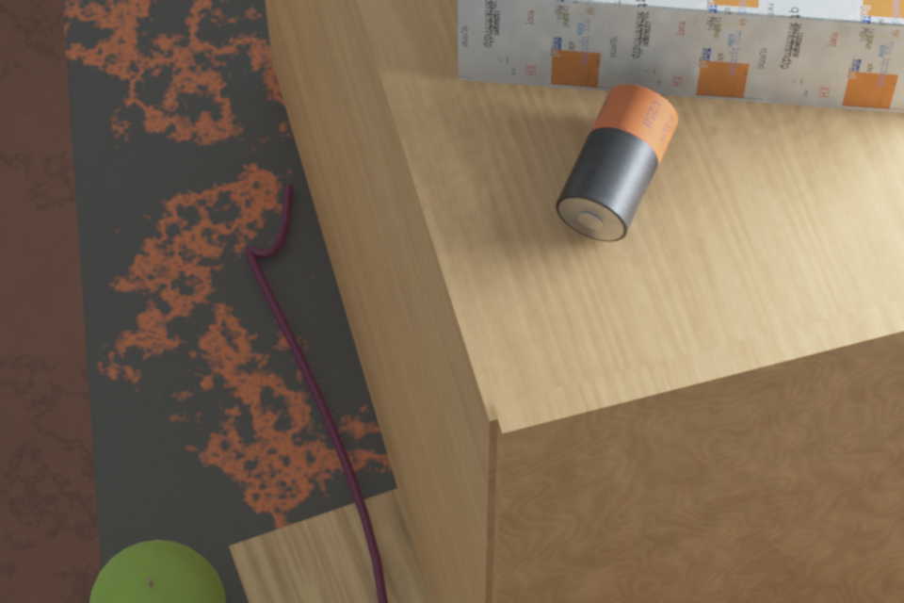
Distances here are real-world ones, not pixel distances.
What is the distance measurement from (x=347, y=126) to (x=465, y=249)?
25.4 centimetres

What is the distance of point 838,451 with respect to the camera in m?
1.193

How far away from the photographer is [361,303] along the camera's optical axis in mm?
1517

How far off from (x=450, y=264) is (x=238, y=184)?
0.591 meters

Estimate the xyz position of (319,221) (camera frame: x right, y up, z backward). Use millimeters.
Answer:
(-85, 51, -1663)

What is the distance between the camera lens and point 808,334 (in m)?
1.092

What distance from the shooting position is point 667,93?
1147 mm

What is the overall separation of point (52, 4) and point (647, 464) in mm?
1722

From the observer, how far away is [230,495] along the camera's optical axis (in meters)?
1.577

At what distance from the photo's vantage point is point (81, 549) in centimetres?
244.9

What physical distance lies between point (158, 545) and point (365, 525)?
0.135 meters

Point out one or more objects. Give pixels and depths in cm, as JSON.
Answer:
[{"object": "battery", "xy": [617, 163], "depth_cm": 109.5}]

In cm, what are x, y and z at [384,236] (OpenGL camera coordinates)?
(-3.4, 3.3, -130.0)

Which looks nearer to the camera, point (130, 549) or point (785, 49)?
point (785, 49)

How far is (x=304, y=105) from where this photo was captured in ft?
5.130

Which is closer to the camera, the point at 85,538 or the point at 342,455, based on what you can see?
the point at 342,455

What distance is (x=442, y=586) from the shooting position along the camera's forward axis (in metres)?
1.452
